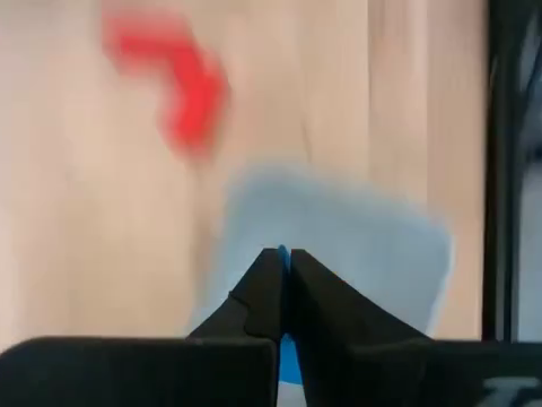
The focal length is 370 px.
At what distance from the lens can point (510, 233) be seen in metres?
0.32

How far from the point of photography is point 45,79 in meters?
0.27

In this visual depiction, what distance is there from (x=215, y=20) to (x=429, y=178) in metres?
0.21

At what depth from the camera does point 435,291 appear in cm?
31.4

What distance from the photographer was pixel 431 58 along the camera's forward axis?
0.31m

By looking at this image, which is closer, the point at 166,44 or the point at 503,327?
the point at 166,44

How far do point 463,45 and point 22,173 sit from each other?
0.37 meters

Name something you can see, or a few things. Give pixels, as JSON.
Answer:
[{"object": "blue block", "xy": [281, 256]}]

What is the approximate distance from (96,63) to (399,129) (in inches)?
9.69

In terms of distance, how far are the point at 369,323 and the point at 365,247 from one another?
248 millimetres

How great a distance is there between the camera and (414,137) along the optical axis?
30.8 cm

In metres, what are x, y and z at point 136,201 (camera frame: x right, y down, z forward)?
(-0.107, -0.001, 0.283)

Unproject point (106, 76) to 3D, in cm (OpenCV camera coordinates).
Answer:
(-12.7, -9.8, 27.5)

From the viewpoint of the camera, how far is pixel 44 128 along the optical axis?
271 millimetres

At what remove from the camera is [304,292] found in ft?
0.26

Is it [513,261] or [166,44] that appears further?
[513,261]

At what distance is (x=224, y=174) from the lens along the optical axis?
11.41 inches
